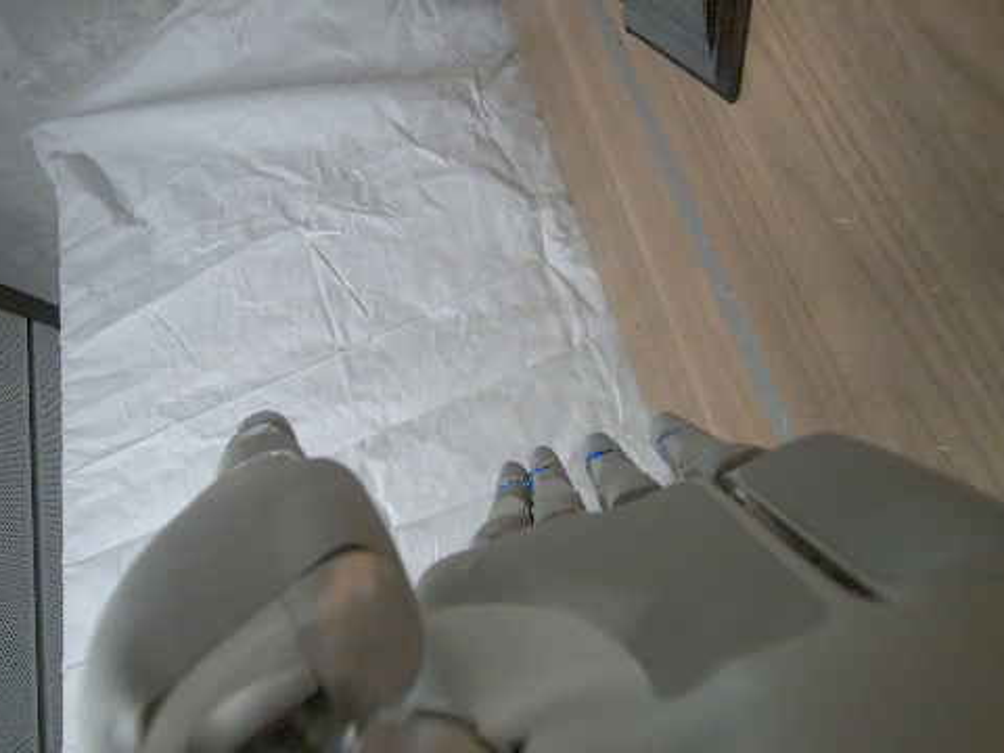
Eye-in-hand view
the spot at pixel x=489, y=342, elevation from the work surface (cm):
14.8
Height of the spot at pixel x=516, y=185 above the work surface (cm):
6.0
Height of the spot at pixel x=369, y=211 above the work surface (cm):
25.7
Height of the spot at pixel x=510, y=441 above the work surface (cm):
15.7
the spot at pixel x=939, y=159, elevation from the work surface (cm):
0.0
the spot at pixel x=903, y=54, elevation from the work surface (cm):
0.0
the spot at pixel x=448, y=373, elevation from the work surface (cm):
20.9
